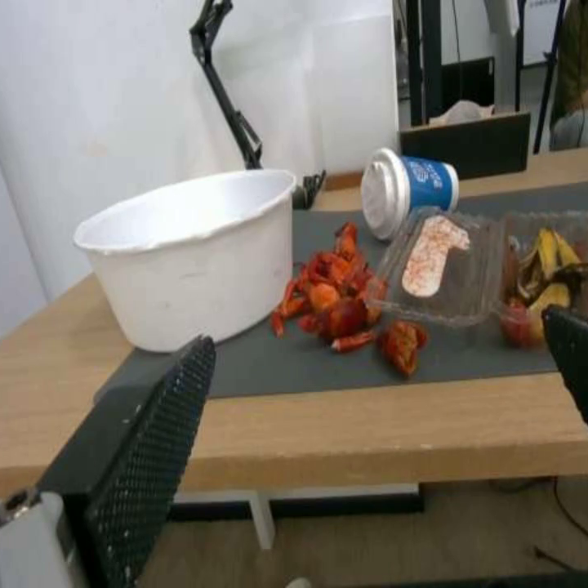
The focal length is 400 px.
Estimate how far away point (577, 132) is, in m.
1.39
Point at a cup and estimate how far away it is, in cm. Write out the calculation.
Location: (407, 188)
Opposite edges: (362, 206), (448, 164)
Size in pixels = sqrt((448 - 362)^2 + (206 - 164)^2) = 96 px
True size ≈ 12.7 cm
Distance from the camera = focal length * true size / size in pixels = 400 * 12.7 / 96 = 52.9 cm
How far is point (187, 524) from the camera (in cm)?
125.8
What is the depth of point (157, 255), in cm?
32.4
